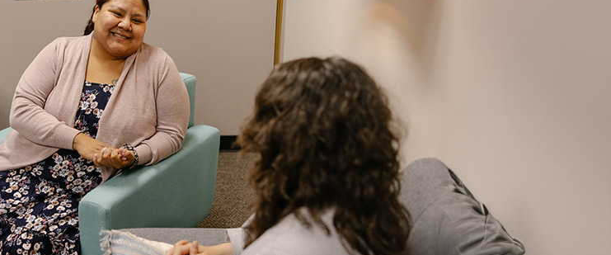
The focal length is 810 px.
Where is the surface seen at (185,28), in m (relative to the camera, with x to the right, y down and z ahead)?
(-0.75, -0.62, 4.99)

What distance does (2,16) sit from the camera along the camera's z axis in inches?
188

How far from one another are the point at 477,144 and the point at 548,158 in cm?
37

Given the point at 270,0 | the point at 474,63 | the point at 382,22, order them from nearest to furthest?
the point at 474,63
the point at 382,22
the point at 270,0

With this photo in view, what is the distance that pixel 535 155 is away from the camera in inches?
85.3

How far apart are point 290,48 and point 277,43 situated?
2.84ft

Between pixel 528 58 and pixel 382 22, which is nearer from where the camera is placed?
pixel 528 58

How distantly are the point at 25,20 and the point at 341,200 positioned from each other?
3821 millimetres

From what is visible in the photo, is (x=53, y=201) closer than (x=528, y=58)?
No

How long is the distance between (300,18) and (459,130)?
186 centimetres

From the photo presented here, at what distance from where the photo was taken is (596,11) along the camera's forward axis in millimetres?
1918

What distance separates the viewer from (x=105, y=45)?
2.94 meters

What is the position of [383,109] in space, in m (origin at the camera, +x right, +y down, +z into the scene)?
(0.14, -0.03, 1.56)

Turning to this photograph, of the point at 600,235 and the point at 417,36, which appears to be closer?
the point at 600,235

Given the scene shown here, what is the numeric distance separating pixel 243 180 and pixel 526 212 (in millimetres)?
2529

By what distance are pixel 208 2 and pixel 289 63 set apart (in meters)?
3.49

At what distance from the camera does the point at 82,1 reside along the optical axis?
4.85m

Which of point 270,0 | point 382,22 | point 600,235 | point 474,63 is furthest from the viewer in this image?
point 270,0

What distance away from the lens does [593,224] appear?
1.95m

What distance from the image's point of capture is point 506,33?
2.28 m

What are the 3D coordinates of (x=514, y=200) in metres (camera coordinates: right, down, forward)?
(0.54, 0.19, 2.29)

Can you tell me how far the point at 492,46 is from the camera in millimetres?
2360

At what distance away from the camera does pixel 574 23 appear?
6.55 feet
